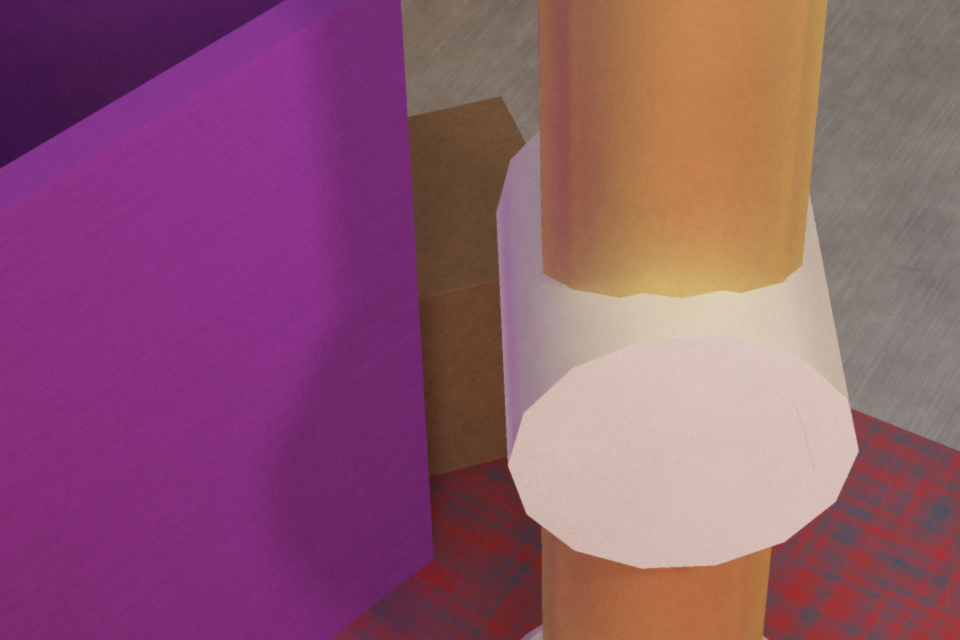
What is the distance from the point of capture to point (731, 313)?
1.528 ft

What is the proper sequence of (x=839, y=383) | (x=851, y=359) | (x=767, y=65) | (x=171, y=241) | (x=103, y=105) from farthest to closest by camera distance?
1. (x=851, y=359)
2. (x=103, y=105)
3. (x=171, y=241)
4. (x=839, y=383)
5. (x=767, y=65)

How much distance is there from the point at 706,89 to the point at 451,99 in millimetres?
1609

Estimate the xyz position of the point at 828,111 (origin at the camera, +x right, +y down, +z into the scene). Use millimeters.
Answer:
(301, -180, 2009)

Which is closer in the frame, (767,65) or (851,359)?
(767,65)

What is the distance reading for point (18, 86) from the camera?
2.370 feet

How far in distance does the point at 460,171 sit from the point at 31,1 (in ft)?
0.455

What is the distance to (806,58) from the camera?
1.448ft

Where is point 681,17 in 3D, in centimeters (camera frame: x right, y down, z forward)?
(3.6, -5.5, 41.9)

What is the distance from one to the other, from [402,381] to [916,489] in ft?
0.590

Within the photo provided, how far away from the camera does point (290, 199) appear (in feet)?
1.867

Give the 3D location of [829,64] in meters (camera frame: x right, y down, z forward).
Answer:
(0.309, -0.226, 2.055)

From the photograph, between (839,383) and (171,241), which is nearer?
(839,383)

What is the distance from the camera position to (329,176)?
22.67 inches

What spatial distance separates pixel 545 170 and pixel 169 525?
7.09 inches

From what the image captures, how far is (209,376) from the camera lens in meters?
0.581

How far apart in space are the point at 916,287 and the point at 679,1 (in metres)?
1.468

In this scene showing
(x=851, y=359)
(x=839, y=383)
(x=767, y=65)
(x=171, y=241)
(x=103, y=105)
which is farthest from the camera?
(x=851, y=359)

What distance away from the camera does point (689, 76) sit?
0.429 metres

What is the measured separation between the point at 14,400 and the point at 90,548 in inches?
2.49

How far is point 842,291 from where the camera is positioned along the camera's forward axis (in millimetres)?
1850

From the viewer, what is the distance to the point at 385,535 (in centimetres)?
68.2

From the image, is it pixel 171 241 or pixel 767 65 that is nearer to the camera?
pixel 767 65
